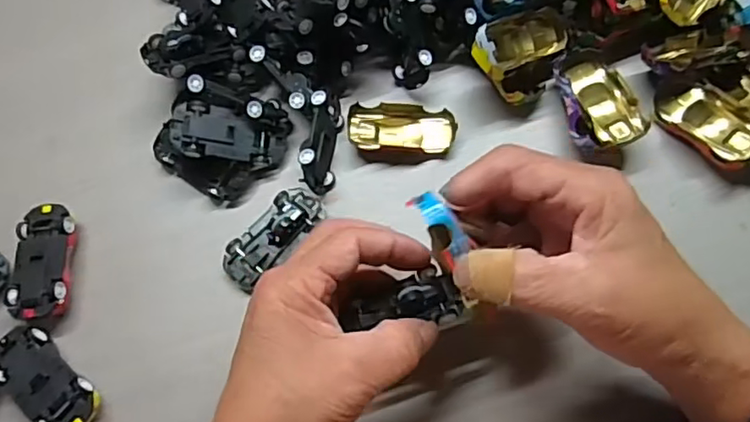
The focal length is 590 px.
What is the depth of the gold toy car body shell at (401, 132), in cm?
35.7
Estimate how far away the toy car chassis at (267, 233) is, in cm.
33.5
